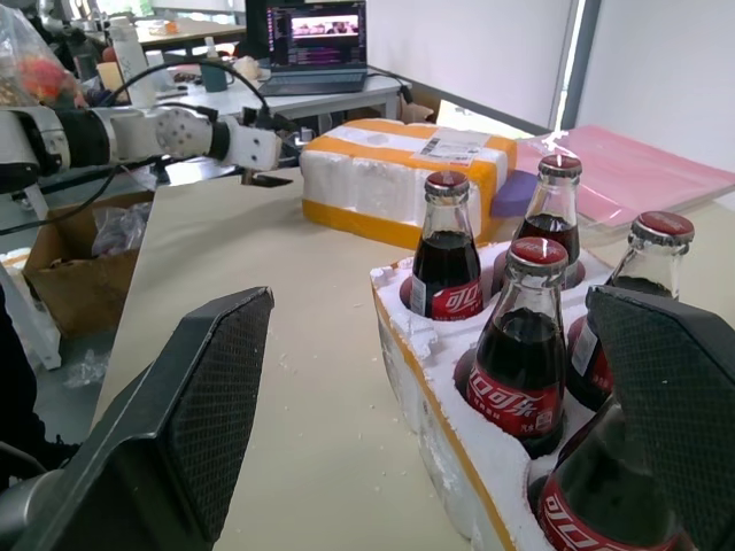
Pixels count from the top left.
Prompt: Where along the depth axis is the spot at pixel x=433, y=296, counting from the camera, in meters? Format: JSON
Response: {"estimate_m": 0.305}

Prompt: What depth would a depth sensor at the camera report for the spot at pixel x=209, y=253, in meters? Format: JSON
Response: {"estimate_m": 0.578}

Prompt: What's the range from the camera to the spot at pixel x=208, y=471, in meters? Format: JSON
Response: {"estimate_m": 0.066}

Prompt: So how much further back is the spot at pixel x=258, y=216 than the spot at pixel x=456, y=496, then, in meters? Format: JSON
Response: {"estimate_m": 0.400}

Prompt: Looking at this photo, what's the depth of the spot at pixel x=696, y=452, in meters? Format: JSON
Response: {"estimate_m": 0.068}

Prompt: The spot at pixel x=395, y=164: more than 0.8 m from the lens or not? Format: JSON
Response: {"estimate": false}

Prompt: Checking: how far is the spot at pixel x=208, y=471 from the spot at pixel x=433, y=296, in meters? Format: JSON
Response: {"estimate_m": 0.250}

